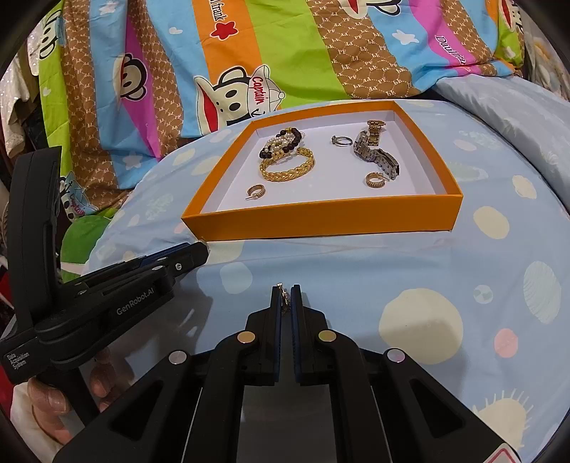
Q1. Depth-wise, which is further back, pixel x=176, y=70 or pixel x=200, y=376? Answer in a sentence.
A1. I think pixel x=176, y=70.

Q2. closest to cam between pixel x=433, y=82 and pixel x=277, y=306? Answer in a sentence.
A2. That's pixel x=277, y=306.

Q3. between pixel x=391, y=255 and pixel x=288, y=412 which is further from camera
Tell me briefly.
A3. pixel x=391, y=255

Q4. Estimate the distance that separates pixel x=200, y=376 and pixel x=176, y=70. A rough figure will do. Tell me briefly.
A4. About 65 cm apart.

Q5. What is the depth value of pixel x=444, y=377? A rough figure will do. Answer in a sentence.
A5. The camera is 7 cm from pixel x=444, y=377.

